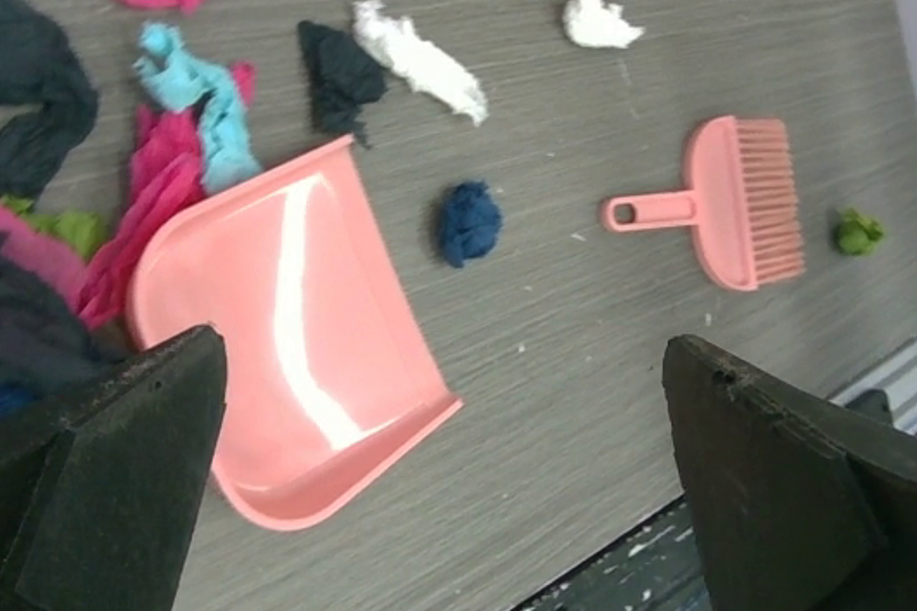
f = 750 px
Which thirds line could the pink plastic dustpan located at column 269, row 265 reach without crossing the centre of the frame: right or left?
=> left
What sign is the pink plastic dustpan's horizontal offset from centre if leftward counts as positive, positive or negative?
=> positive
